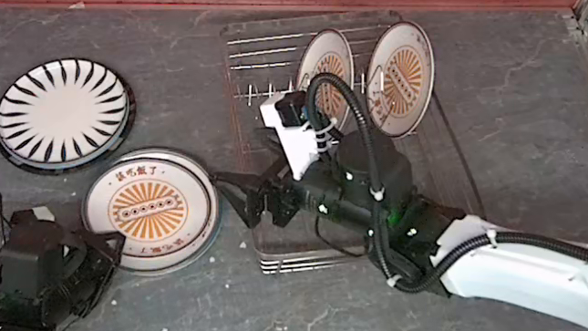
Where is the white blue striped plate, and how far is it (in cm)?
(58, 114), 106.0 cm
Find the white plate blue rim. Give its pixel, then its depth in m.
(401, 74), 1.031 m
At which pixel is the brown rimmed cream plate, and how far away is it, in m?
(56, 127), 1.039 m
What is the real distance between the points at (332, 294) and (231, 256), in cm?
14.8
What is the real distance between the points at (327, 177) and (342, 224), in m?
0.05
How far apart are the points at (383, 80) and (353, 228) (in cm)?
38.7
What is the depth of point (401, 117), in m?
1.02
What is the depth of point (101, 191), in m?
0.96
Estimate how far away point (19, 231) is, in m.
0.71
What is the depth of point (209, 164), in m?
1.02
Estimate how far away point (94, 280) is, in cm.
79.0
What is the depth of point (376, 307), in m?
0.89
